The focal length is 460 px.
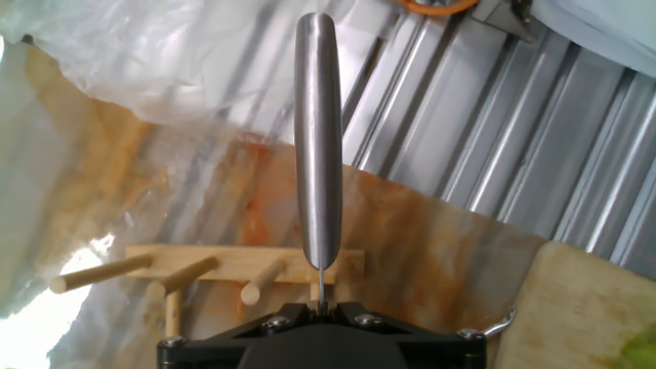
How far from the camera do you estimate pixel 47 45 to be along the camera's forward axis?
0.811ft

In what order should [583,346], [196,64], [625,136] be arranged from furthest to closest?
[625,136] > [583,346] > [196,64]

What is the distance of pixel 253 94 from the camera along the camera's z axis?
31.9cm

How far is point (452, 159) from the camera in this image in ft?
1.030

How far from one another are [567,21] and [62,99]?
34.1 cm

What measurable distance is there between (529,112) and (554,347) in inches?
5.97

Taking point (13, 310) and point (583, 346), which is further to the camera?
point (13, 310)

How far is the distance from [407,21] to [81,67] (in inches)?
8.05

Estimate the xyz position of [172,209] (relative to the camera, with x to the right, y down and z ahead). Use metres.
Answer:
(-0.109, 0.020, 0.318)

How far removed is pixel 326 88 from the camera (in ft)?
0.506

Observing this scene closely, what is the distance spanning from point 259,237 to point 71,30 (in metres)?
0.162

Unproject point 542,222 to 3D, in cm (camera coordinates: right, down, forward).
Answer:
(14.1, 2.8, 31.0)

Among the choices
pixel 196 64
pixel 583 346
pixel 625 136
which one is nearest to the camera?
pixel 196 64

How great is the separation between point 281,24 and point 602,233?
0.257 meters

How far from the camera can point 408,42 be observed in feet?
1.044

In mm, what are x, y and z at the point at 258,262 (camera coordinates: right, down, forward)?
(-47, 53, 299)

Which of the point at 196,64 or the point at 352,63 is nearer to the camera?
the point at 196,64

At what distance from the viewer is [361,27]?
0.319 metres

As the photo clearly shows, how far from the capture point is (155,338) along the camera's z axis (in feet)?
1.038

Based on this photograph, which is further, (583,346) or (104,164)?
(104,164)

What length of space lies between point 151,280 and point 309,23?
23.2cm

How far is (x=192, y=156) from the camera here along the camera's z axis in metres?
0.318

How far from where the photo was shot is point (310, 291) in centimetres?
31.0
